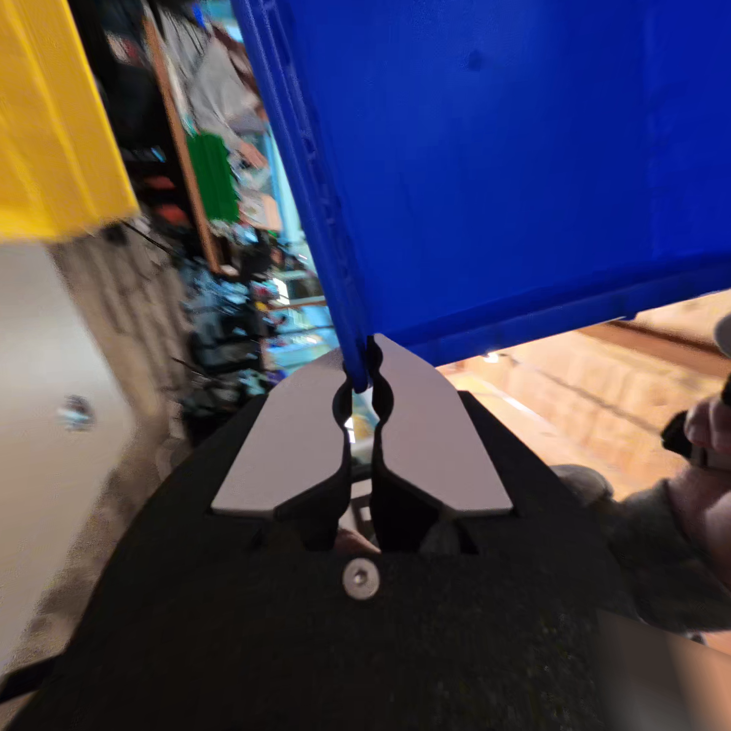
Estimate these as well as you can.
Relative to the spot at (x=296, y=530), how far back does the grey tabletop at (x=43, y=415) sit?
Roughly 16.8 cm
Going by depth from the camera, is the spot at (x=181, y=88) the nearer one relative to the blue plastic box at (x=514, y=158)?
No
how far away is the yellow box at (x=51, y=118) from the camera in this shot
Roughly 18.4 cm
How far off is the spot at (x=615, y=39) from whoever took this picture?
Roughly 15.9 cm
